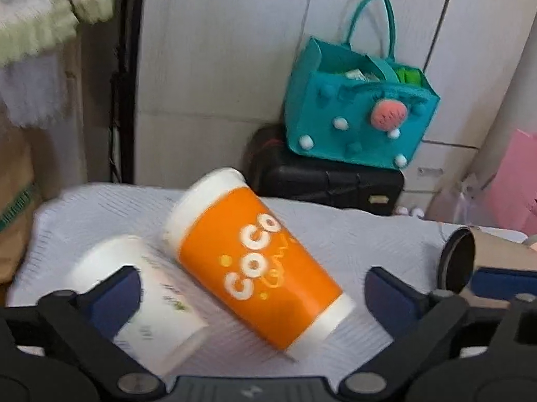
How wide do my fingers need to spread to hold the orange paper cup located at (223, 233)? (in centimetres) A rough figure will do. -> 7 cm
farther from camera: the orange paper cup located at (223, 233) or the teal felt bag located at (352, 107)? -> the teal felt bag
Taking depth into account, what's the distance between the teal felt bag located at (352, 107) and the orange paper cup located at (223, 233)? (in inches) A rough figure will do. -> 21 in
